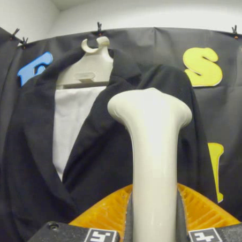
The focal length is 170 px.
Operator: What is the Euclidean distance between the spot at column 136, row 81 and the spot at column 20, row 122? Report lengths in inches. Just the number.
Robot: 9.4
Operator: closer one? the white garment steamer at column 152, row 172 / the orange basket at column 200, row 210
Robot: orange basket
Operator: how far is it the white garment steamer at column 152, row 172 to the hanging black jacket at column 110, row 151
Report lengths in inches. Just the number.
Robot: 5.7
